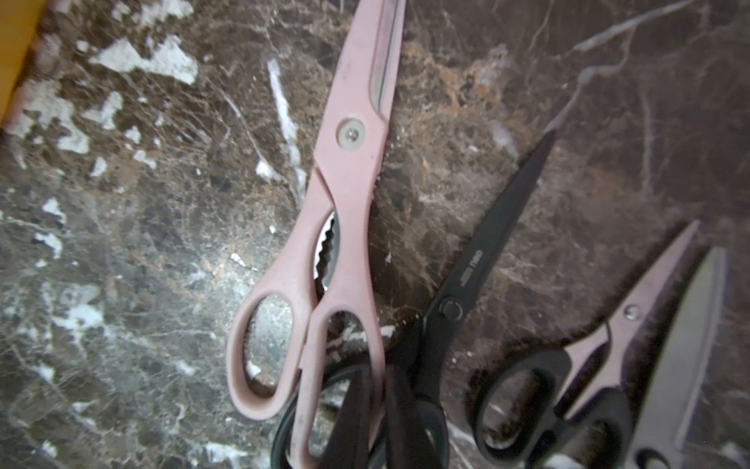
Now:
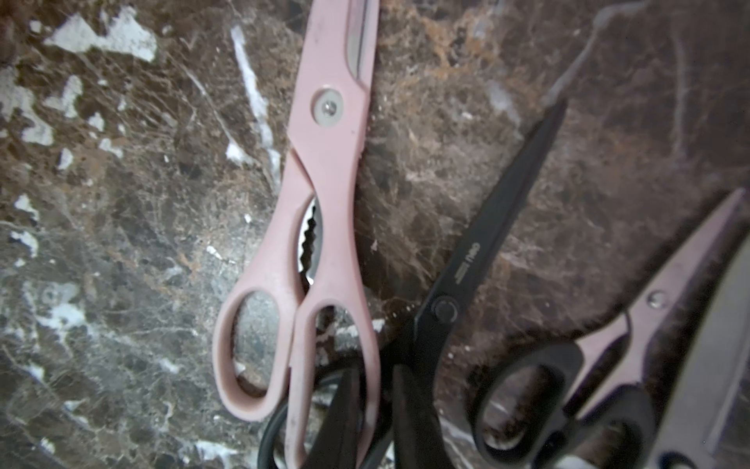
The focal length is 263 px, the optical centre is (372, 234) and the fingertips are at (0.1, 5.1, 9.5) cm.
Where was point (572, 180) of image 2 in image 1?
[561, 207]
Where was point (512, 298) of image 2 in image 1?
[509, 309]
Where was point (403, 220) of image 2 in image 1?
[415, 236]
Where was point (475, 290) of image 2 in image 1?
[477, 300]
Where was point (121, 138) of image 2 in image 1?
[155, 151]
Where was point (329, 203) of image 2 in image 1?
[346, 217]
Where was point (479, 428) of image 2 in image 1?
[480, 428]
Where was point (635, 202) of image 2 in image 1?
[613, 228]
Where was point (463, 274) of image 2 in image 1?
[468, 278]
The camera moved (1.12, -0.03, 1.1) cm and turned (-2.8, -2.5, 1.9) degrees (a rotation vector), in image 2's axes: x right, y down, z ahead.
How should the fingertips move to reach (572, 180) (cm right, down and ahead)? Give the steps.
In image 1: (561, 207)
Lens distortion: small
Without the rotation = (561, 207) rotated by (2.8, 2.5, -1.9) degrees = (579, 186)
Shift in x = 579 - 572 = 7 px, too small to triangulate
Estimated depth ~ 8.9 cm
Right of the camera = (x - centre x) * depth / focal length = (572 - 372) * 8.9 / 263 = 6.8 cm
Down from the camera = (y - centre y) * depth / focal length = (180 - 234) * 8.9 / 263 = -1.8 cm
Offset = (right, down, depth) - fingertips = (6.8, -1.8, 8.9) - (0.1, 5.1, 9.5) = (6.7, -6.9, -0.6) cm
Would the fingertips close on that exact spot? no
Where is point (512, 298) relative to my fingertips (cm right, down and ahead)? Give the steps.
In image 1: (509, 309)
Lens distortion: small, but non-square pixels can throw off triangulation
Estimated depth ~ 9.6 cm
Right of the camera = (x - centre x) * depth / focal length = (512 - 372) * 9.6 / 263 = 5.1 cm
Down from the camera = (y - centre y) * depth / focal length = (298 - 234) * 9.6 / 263 = 2.3 cm
Offset = (right, down, depth) - fingertips = (5.1, 2.3, 9.6) - (0.1, 5.1, 9.5) = (5.0, -2.8, 0.1) cm
Would the fingertips close on that exact spot? no
